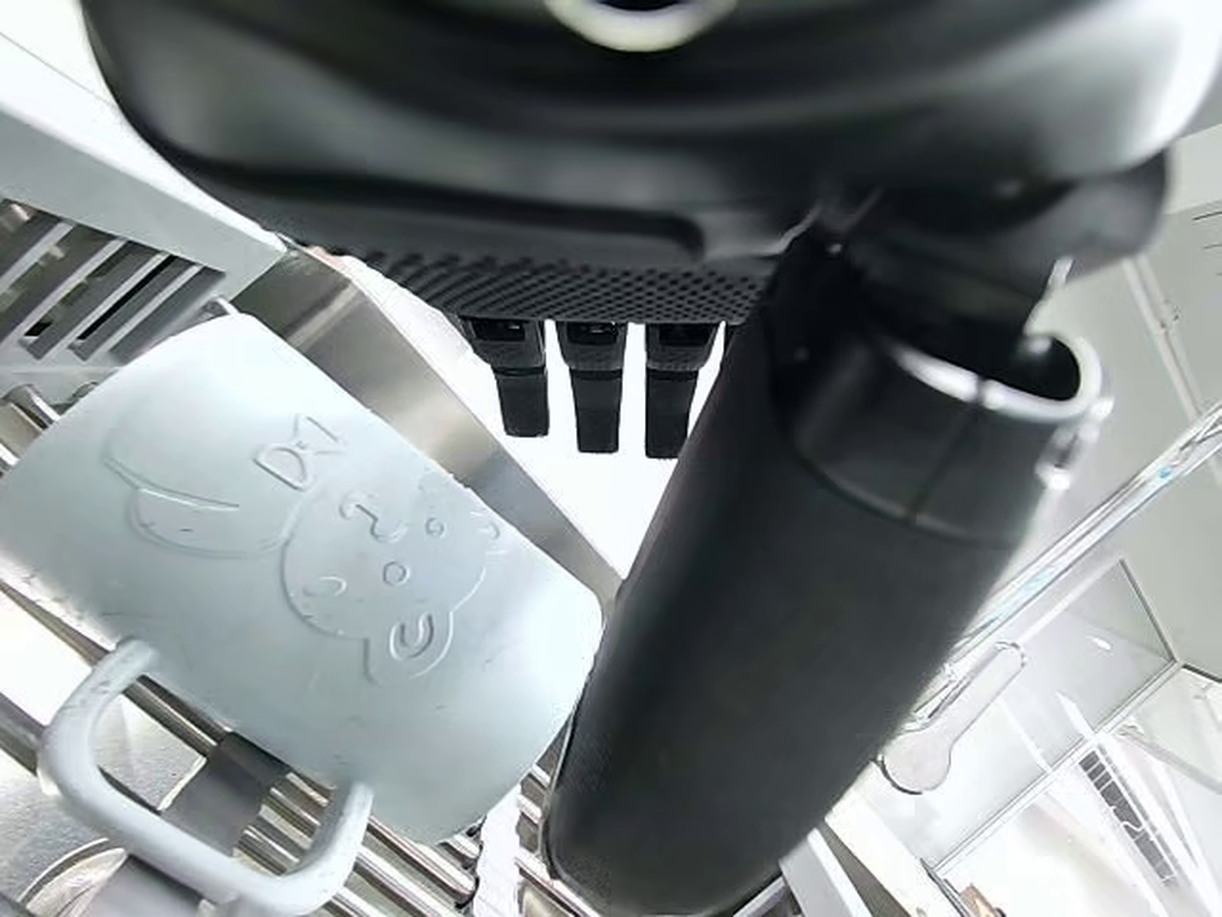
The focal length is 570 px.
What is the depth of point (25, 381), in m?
0.145
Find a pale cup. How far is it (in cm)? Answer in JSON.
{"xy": [289, 554], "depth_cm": 11.4}
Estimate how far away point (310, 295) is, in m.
0.305
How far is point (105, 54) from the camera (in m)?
0.042
